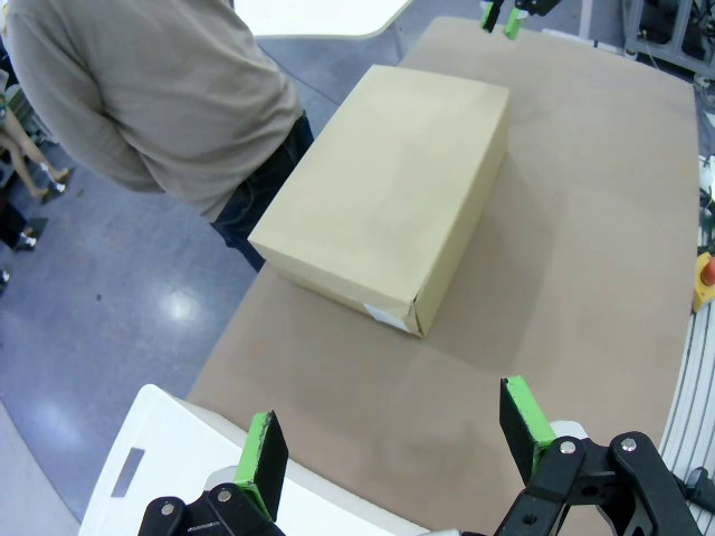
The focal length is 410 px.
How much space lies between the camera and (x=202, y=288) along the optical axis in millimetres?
1813

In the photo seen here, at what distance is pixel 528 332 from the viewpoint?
0.468 meters

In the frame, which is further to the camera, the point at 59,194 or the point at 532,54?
the point at 59,194

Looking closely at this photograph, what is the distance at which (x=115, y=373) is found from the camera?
68.17 inches

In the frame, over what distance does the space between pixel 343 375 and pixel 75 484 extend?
2006mm

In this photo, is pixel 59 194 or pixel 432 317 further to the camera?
pixel 59 194

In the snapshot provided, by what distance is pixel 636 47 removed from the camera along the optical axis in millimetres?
1621

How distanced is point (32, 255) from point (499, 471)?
3262 millimetres

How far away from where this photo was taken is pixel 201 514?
0.274 feet

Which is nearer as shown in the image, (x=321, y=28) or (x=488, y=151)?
(x=488, y=151)

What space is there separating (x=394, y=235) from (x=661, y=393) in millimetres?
390

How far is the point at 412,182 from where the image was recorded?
45.2cm

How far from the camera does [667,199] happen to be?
1.607 ft

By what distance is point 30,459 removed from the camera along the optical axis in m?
1.616

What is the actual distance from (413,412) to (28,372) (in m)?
2.602

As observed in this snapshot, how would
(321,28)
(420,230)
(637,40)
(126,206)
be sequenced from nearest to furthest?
(420,230), (321,28), (637,40), (126,206)

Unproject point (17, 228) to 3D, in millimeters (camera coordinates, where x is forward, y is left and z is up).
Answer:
(2314, 2607, 352)

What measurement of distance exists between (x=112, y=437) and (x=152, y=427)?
162.8 centimetres

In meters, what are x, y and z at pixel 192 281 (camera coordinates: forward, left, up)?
(1.844, 0.793, -0.037)

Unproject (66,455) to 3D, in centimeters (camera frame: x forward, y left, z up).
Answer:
(160.6, 154.6, -95.9)

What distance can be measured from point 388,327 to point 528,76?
0.536 meters

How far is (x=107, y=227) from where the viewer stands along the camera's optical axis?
2.193 m

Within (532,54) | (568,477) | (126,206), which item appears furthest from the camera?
(126,206)
